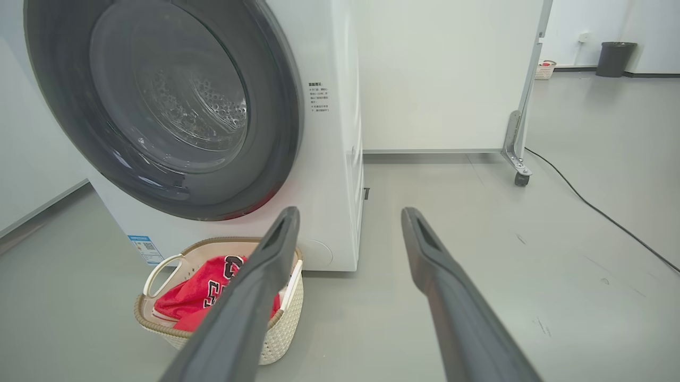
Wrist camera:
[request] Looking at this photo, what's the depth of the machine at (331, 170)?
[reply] About 48.0 cm.
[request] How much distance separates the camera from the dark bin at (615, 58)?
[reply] Somewhere near 248.9 cm.
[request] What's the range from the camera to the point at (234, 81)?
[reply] Estimated at 42.0 cm.
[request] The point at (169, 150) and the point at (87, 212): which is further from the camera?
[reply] The point at (87, 212) lies farther out.
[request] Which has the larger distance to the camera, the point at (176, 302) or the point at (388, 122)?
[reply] The point at (388, 122) sits farther back.
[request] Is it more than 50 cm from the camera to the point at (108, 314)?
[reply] yes
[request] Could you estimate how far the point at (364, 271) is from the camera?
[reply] Estimated at 68.8 cm.
